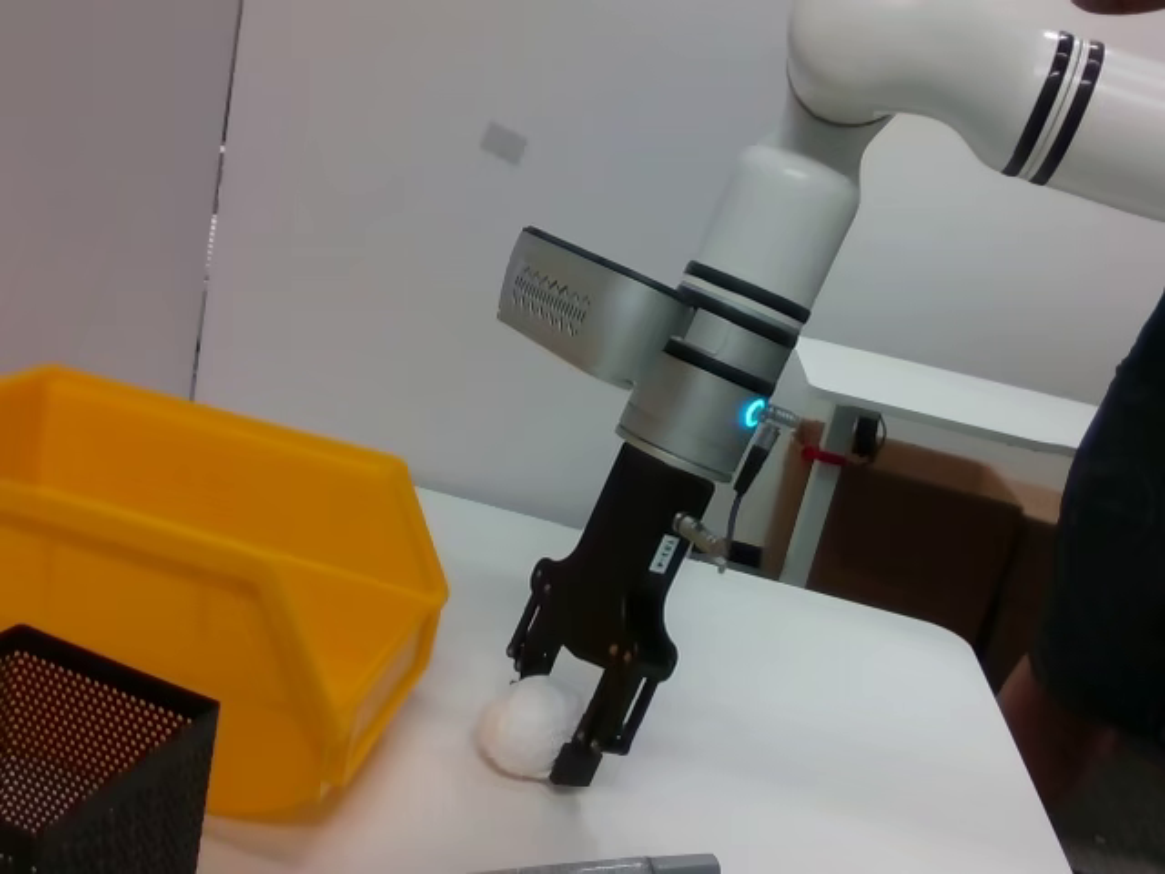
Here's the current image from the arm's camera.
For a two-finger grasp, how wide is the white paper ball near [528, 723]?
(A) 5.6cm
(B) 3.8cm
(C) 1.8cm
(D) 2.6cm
(B)
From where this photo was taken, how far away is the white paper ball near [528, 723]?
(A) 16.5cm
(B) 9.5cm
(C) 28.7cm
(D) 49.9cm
(D)
